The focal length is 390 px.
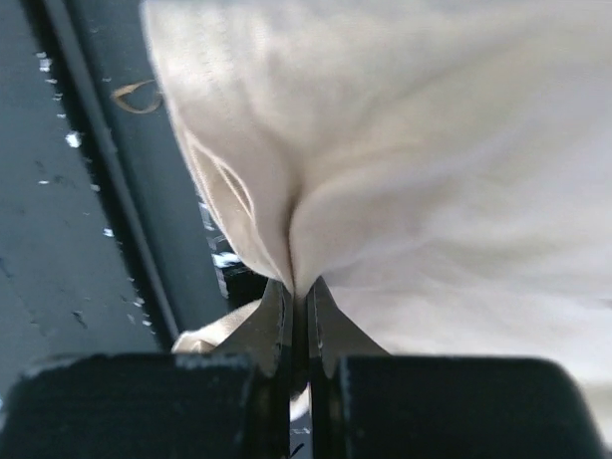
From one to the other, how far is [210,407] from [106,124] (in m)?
0.15

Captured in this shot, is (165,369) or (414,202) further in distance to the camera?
(414,202)

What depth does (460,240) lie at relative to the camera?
15.7cm

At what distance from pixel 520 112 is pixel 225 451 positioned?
0.480 ft

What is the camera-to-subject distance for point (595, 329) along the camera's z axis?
0.587 ft

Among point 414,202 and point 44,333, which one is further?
point 44,333

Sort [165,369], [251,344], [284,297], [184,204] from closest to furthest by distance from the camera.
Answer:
[165,369] → [251,344] → [284,297] → [184,204]

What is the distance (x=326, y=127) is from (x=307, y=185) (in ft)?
0.07

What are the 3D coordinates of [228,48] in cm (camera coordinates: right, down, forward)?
(-2.6, -6.1, 13.1)

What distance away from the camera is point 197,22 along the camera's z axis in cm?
13.0

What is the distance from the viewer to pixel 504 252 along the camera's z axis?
16.0 centimetres

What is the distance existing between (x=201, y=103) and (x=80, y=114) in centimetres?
5.3

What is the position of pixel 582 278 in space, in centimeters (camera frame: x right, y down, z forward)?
(11.9, 2.1, 16.7)

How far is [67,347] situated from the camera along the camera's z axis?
21.7cm

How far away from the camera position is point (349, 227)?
143 millimetres

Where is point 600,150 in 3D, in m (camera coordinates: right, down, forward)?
(0.108, -0.029, 0.142)

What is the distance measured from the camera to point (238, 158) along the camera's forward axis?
0.442 ft

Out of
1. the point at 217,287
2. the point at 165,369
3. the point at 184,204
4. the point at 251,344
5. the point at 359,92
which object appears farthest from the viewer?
the point at 217,287

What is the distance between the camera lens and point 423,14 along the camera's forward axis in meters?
0.12

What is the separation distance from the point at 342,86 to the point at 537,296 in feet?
0.42

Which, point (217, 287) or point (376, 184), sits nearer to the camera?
point (376, 184)

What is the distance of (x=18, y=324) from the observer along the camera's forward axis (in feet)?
0.68

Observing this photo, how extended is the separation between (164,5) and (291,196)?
76mm
